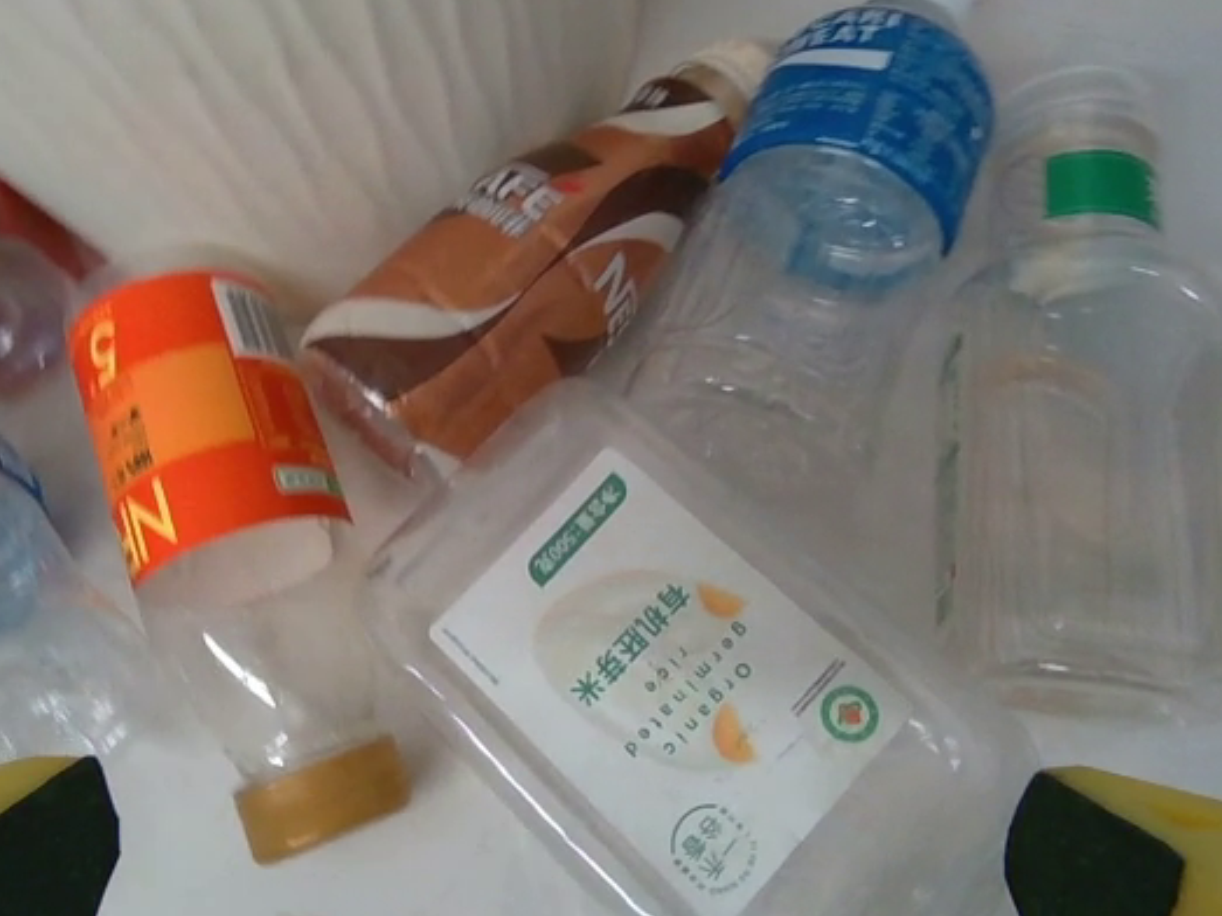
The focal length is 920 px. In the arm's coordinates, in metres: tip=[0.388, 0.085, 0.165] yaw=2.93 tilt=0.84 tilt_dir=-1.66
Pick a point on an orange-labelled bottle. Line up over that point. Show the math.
Orange-labelled bottle: pixel (211, 466)
Going straight down, the gripper lands at: (624, 815)
Error right in the image: about -0.098 m
Error up in the image: about 0.078 m
Image right, in the arm's axes = (cos(yaw), sin(yaw)) = (cos(2.93), sin(2.93)) = (-0.978, 0.210)
Image up, in the arm's axes = (-sin(yaw), cos(yaw)) = (-0.210, -0.978)
Move = error right * image right + error up * image up = -0.098 * (-0.978, 0.210) + 0.078 * (-0.210, -0.978) = (0.079, -0.097) m
Target = tip + move = (0.388, 0.085) + (0.079, -0.097) = (0.467, -0.012) m
Length of the move = sqrt(0.079^2 + (-0.097)^2) = 0.125 m
Lined up before the move (within 0.02 m)? 0.125 >= 0.02, so no
